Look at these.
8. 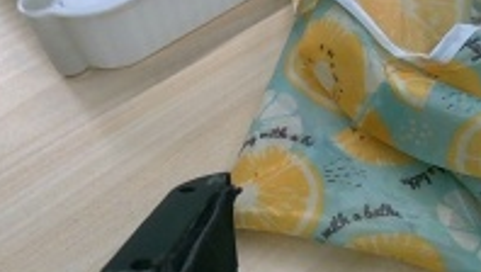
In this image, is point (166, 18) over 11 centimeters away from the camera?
Yes
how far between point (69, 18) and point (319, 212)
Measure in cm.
Approximately 13 centimeters
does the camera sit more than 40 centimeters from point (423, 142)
No
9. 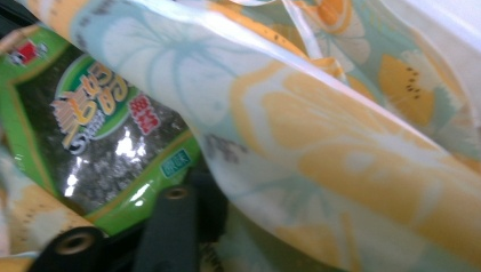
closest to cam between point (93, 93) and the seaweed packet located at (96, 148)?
The seaweed packet located at (96, 148)
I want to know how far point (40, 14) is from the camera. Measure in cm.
Approximately 10 centimeters
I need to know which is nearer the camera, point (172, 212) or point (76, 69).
Point (172, 212)
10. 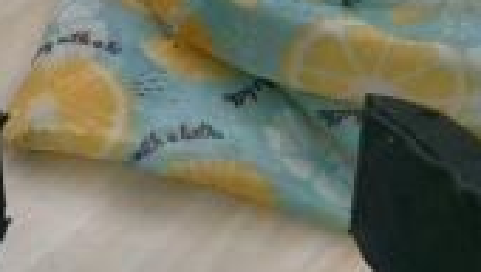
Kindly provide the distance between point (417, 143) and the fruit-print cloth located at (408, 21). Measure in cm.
Approximately 11 centimeters
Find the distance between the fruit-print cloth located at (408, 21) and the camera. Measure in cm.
Approximately 19 centimeters
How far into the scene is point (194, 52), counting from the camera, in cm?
Approximately 20 centimeters
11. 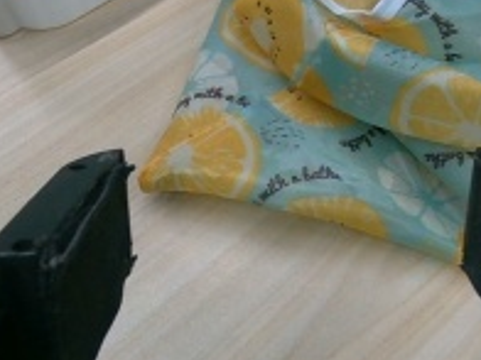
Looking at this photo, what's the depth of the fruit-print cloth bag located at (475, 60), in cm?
Approximately 18 centimeters
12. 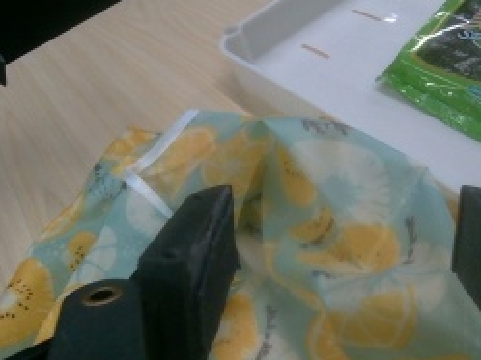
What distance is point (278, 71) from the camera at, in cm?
Approximately 35 centimeters
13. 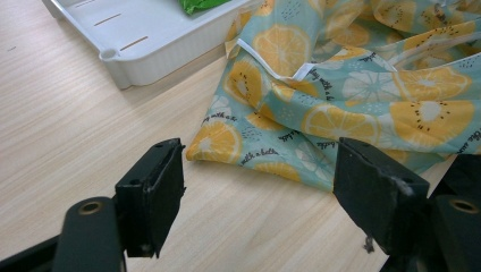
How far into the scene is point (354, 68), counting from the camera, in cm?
Approximately 19 centimeters
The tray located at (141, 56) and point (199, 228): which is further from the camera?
The tray located at (141, 56)
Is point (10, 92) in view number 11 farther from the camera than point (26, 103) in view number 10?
Yes
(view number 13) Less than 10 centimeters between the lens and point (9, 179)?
No
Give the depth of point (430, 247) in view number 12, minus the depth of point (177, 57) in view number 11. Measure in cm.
-11 centimeters
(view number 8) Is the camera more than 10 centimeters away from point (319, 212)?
Yes
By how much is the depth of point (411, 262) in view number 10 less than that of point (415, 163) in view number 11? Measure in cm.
10 centimeters
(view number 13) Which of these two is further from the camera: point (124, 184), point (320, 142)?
Point (320, 142)
